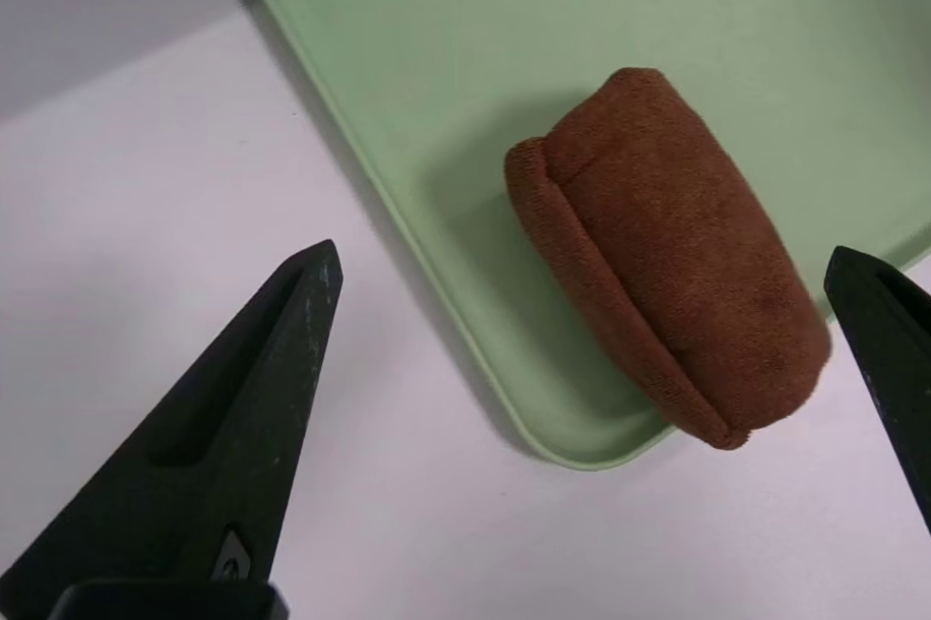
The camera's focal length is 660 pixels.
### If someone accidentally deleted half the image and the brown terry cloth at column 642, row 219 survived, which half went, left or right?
left

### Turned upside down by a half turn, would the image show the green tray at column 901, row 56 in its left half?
yes

